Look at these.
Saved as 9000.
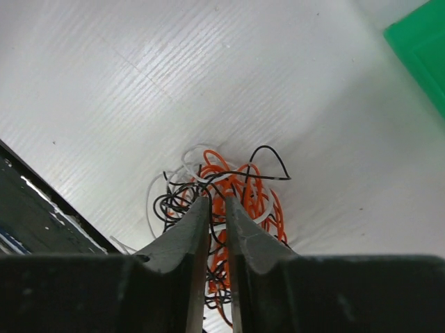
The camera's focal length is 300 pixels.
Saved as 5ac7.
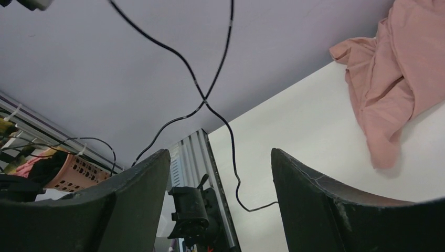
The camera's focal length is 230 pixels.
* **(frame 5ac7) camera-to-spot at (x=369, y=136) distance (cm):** 39.8
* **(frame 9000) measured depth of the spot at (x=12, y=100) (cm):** 22.1
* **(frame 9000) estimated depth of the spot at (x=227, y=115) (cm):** 20.3
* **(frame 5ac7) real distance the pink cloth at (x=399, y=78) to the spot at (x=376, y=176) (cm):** 21.3
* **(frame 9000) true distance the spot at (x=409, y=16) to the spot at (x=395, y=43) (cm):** 1.5
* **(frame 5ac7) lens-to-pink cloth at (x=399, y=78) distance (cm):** 46.1
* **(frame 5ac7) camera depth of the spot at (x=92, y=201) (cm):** 6.5
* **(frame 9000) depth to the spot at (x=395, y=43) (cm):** 15.0
